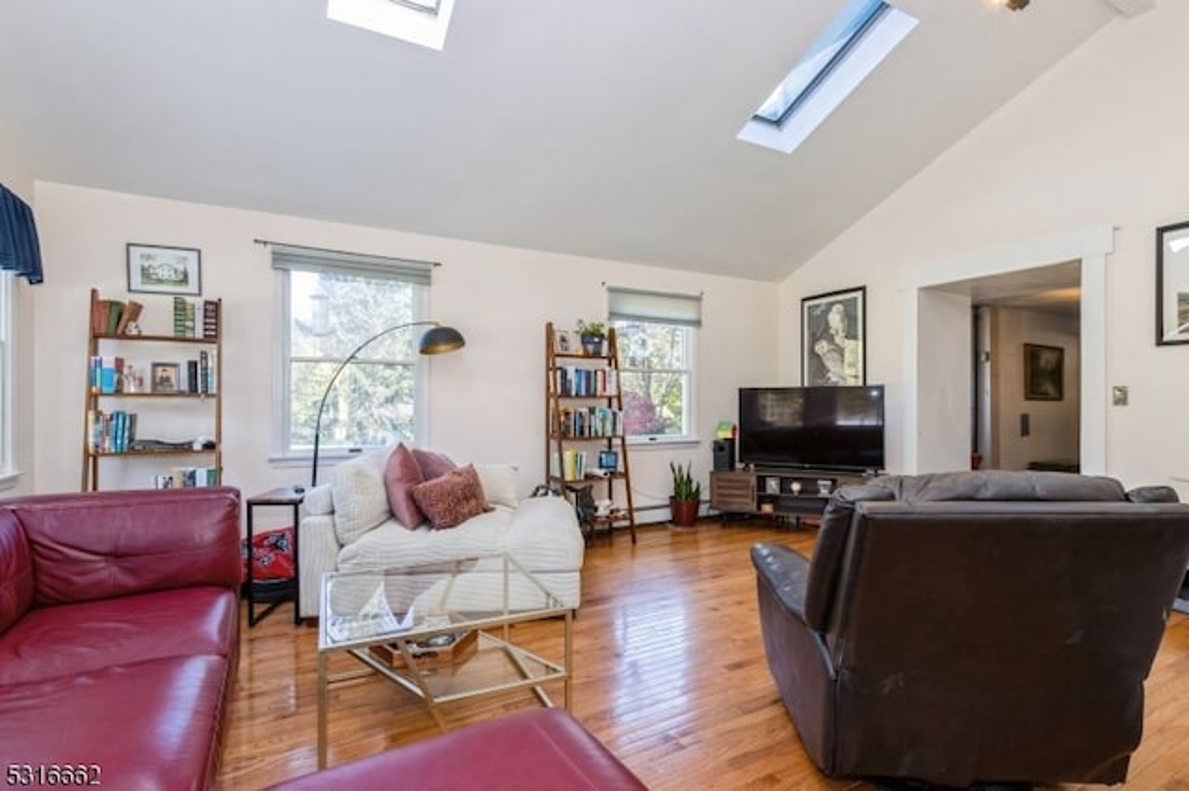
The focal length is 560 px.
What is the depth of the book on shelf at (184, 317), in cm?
322.9
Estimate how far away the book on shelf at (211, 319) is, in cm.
327.0
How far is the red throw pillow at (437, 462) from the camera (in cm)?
336.1
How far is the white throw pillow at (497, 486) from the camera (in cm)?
354.3
